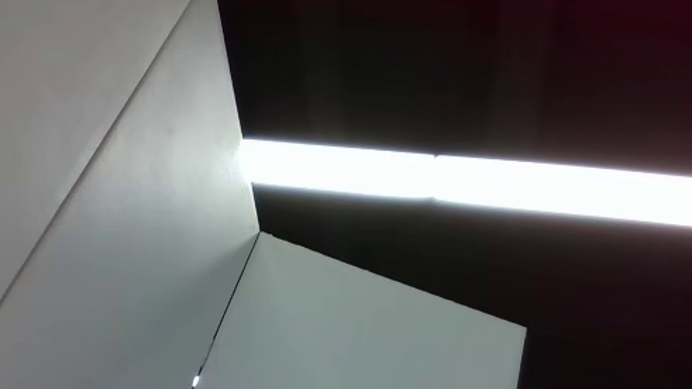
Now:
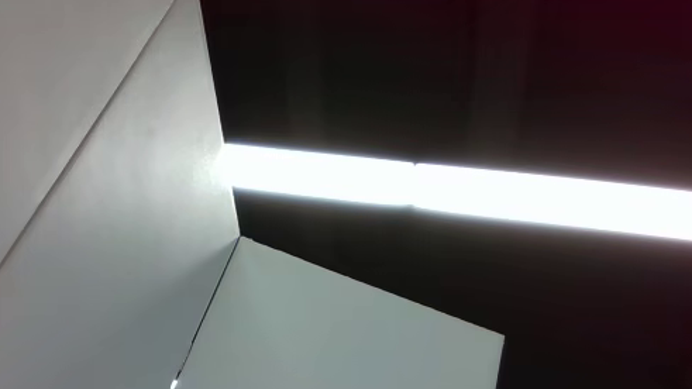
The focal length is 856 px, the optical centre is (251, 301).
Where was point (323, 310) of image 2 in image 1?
[343, 305]
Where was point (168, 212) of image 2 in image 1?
[188, 209]
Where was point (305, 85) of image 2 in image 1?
[324, 79]
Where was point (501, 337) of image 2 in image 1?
[523, 329]
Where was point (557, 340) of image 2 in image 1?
[582, 332]
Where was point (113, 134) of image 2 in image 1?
[132, 133]
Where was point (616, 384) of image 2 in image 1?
[642, 375]
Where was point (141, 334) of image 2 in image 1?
[163, 331]
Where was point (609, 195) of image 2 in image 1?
[633, 185]
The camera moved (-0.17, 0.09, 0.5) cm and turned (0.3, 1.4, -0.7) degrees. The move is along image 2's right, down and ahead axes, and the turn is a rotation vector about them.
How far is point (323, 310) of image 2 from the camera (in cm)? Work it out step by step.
Match in image 1: (343, 305)
Lens distortion: small
With the camera's turn undone = (343, 305) rotated by (-0.3, -1.4, 0.7) degrees = (322, 310)
Shift in x = 322 - 323 = -1 px, too small to triangulate
Depth ≈ 119.7 cm
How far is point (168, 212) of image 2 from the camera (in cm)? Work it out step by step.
Match in image 1: (188, 209)
Lens distortion: small
With the camera's turn undone = (188, 209) rotated by (-0.3, -1.4, 0.7) degrees = (168, 212)
Shift in x = 168 - 168 = 0 px, too small to triangulate
Depth ≈ 99.9 cm
